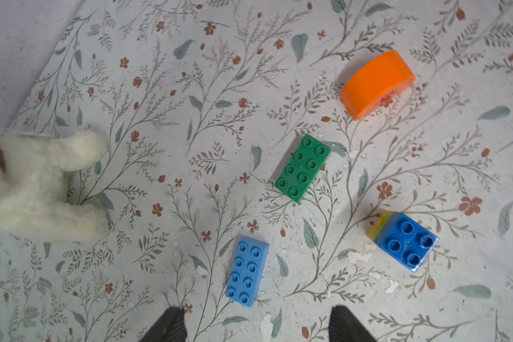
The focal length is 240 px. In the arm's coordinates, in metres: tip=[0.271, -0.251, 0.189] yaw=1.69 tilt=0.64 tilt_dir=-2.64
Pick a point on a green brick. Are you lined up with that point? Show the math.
Green brick: pixel (310, 157)
Going straight down, the gripper lands at: (307, 251)
Gap right in the picture ≈ 0.007 m
Gap up in the picture ≈ 0.094 m
Picture right, in the arm's axes = (cos(yaw), sin(yaw)) = (cos(1.69), sin(1.69)) = (-0.119, 0.993)
Picture up, in the arm's axes = (-sin(yaw), cos(yaw)) = (-0.993, -0.119)
Move = gap right · picture right + gap up · picture up = 0.007 · (-0.119, 0.993) + 0.094 · (-0.993, -0.119) = (-0.094, -0.004) m
Goal = tip + move = (0.271, -0.251) + (-0.094, -0.004) = (0.177, -0.255) m
Distance to move = √((-0.094)² + (-0.004)²) = 0.094 m
Lined up (within 0.02 m)? 0.094 ≥ 0.02, so no
